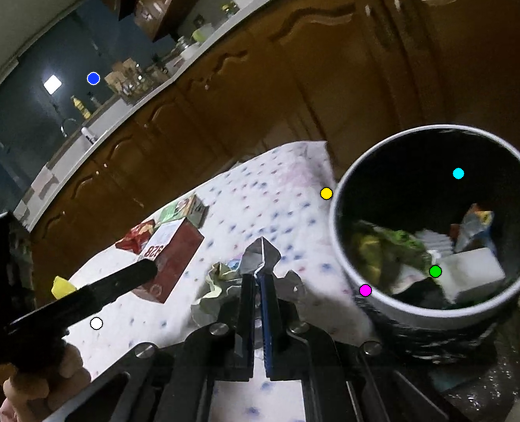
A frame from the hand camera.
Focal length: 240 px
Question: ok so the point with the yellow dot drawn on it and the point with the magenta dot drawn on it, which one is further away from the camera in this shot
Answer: point with the yellow dot drawn on it

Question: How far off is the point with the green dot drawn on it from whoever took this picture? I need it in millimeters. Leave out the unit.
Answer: 206

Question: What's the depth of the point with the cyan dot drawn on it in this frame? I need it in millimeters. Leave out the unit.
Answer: 200

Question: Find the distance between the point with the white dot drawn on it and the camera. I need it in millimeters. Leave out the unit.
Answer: 339

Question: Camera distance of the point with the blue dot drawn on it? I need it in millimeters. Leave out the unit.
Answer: 1480

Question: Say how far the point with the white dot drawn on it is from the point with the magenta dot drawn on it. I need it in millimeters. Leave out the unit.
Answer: 456

